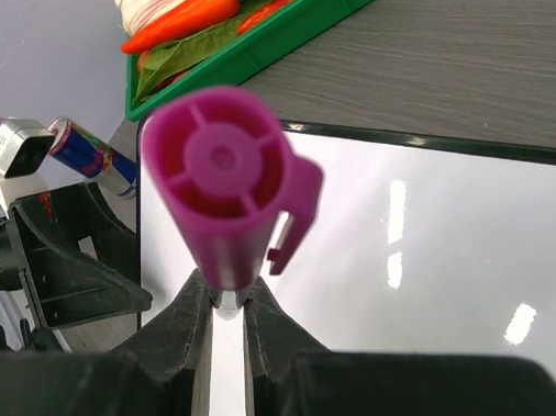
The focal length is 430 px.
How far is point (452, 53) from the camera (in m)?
0.400
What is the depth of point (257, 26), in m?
0.483
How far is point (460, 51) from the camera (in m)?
0.395
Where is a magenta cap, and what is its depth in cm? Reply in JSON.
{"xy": [224, 167], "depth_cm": 5.2}
